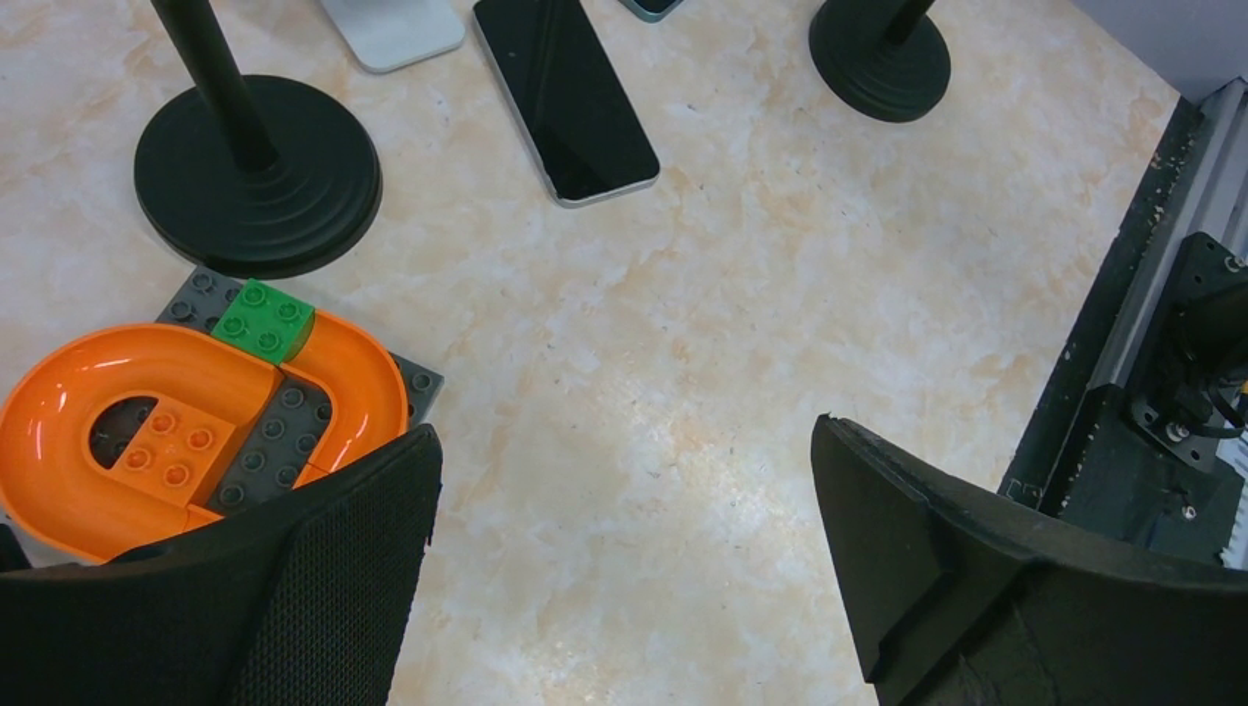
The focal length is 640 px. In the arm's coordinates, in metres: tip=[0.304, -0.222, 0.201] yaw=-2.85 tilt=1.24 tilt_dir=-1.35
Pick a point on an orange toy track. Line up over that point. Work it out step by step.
Orange toy track: at (93, 508)
Spot straight below the gripper: (552, 518)
Error right in the image: about -0.184 m
Error up in the image: about -0.005 m
Image right, in the arm's axes = (cos(yaw), sin(yaw)) = (cos(-2.85), sin(-2.85)) = (-0.958, -0.287)
Image up, in the arm's axes = (-sin(yaw), cos(yaw)) = (0.287, -0.958)
Move = error right * image right + error up * image up = -0.184 * (-0.958, -0.287) + (-0.005) * (0.287, -0.958) = (0.175, 0.058) m
Goal = tip + move = (0.304, -0.222) + (0.175, 0.058) = (0.479, -0.164) m
Length of the move = sqrt(0.175^2 + 0.058^2) = 0.184 m
Lined up before moving (within 0.02 m)? 0.184 >= 0.02, so no
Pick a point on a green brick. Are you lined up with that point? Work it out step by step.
Green brick: at (267, 319)
Spot straight below the gripper: (552, 518)
Error right in the image: about -0.136 m
Error up in the image: about 0.078 m
Image right, in the arm's axes = (cos(yaw), sin(yaw)) = (cos(-2.85), sin(-2.85)) = (-0.958, -0.287)
Image up, in the arm's axes = (-sin(yaw), cos(yaw)) = (0.287, -0.958)
Move = error right * image right + error up * image up = -0.136 * (-0.958, -0.287) + 0.078 * (0.287, -0.958) = (0.153, -0.036) m
Goal = tip + move = (0.304, -0.222) + (0.153, -0.036) = (0.457, -0.258) m
Length of the move = sqrt(0.153^2 + (-0.036)^2) = 0.157 m
Lined up (within 0.02 m)? 0.157 >= 0.02, so no
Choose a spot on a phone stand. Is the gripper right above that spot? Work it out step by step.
Phone stand: at (258, 168)
Spot straight below the gripper: (552, 518)
Error right in the image: about -0.157 m
Error up in the image: about 0.160 m
Image right, in the arm's axes = (cos(yaw), sin(yaw)) = (cos(-2.85), sin(-2.85)) = (-0.958, -0.287)
Image up, in the arm's axes = (-sin(yaw), cos(yaw)) = (0.287, -0.958)
Move = error right * image right + error up * image up = -0.157 * (-0.958, -0.287) + 0.160 * (0.287, -0.958) = (0.196, -0.108) m
Goal = tip + move = (0.304, -0.222) + (0.196, -0.108) = (0.500, -0.330) m
Length of the move = sqrt(0.196^2 + (-0.108)^2) = 0.224 m
Lined up (within 0.02 m)? 0.224 >= 0.02, so no
